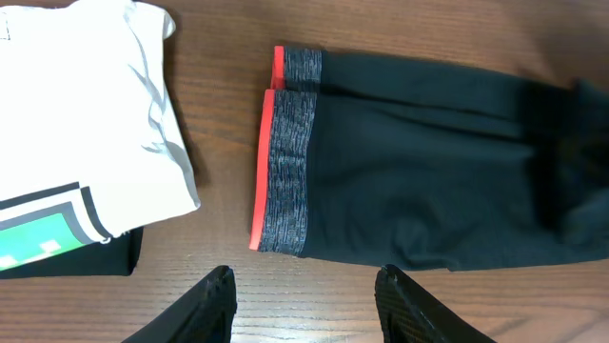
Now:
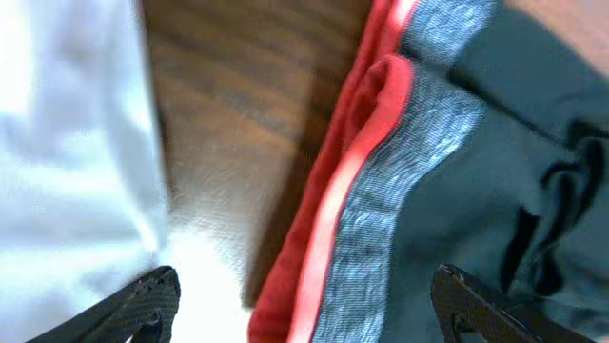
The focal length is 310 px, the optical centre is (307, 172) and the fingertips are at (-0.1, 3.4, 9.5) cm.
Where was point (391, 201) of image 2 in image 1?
[298, 152]
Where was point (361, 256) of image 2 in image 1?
[286, 177]
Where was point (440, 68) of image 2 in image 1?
[312, 88]
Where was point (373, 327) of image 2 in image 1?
[301, 212]
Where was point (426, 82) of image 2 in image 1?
[283, 93]
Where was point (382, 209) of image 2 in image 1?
[293, 155]
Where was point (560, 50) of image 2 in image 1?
[396, 62]
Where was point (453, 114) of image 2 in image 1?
[302, 101]
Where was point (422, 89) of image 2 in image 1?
[280, 96]
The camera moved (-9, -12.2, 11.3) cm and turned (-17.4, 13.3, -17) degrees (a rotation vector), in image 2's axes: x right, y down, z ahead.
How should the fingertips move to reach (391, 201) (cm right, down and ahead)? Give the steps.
In image 1: (298, 152)
Lens distortion: small
Without the rotation = (298, 152) rotated by (17.4, -13.3, 17) degrees = (243, 38)
Disparity in y = 38 - 201 = -163 px
Pixels from centre = 38 - 172 = -134 px
Depth = (focal length × move down - pixels from centre × move ahead) / disparity = (310 × (-12.2) - (-134) × 11.3) / (-163) = (-3782 - (-1514.2)) / (-163) = -2267.8 / (-163) = 13.9 cm
Right of the camera = (x - centre x) × depth / focal length = (391 - 307) × 13.9 / 310 = 3.8 cm
Down from the camera = (y - centre y) × depth / focal length = (201 - 172) × 13.9 / 310 = 1.3 cm
From the fingertips = (right, down, depth) - fingertips = (3.8, 1.3, 13.9) - (-0.1, 3.4, 9.5) = (3.9, -2.1, 4.4) cm
Is that point where the fingertips would close? no
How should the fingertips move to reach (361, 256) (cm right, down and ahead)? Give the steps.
In image 1: (286, 177)
Lens distortion: small
Without the rotation = (286, 177) rotated by (17.4, -13.3, 17) degrees = (223, 61)
Disparity in y = 61 - 256 = -195 px
Pixels from centre = 61 - 172 = -111 px
Depth = (focal length × move down - pixels from centre × move ahead) / disparity = (310 × (-12.2) - (-111) × 11.3) / (-195) = (-3782 - (-1254.3)) / (-195) = -2527.7 / (-195) = 13.0 cm
Right of the camera = (x - centre x) × depth / focal length = (361 - 307) × 13.0 / 310 = 2.3 cm
Down from the camera = (y - centre y) × depth / focal length = (256 - 172) × 13.0 / 310 = 3.5 cm
From the fingertips = (right, down, depth) - fingertips = (2.3, 3.5, 13.0) - (-0.1, 3.4, 9.5) = (2.4, 0.1, 3.5) cm
Is that point where the fingertips would close? no
